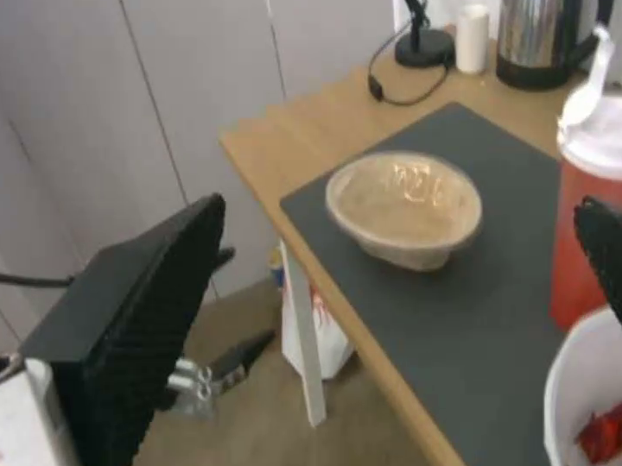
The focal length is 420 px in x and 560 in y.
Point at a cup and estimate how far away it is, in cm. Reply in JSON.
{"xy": [473, 16], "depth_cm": 90.0}
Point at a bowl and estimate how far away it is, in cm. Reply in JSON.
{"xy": [410, 206], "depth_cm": 59.3}
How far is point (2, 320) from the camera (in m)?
1.137
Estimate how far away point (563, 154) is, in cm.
38.3
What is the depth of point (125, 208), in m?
1.408
